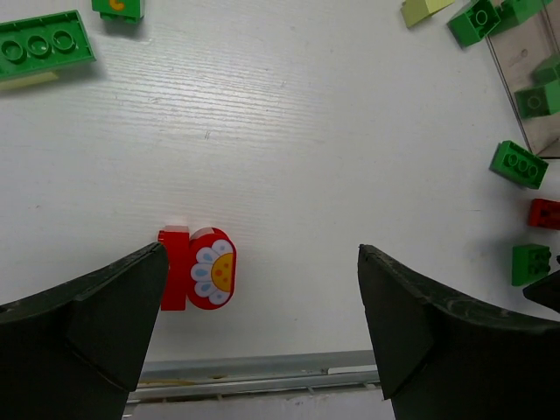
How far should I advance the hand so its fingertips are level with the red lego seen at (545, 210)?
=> Approximately 16.4 centimeters.
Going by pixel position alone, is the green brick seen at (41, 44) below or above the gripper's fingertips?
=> Above.
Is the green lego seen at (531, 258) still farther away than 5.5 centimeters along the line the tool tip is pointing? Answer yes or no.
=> Yes.
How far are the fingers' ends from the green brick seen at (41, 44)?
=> Approximately 22.0 centimeters.
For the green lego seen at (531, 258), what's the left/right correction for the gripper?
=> Right: 29.5 centimeters.
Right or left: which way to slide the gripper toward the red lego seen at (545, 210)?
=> Right.
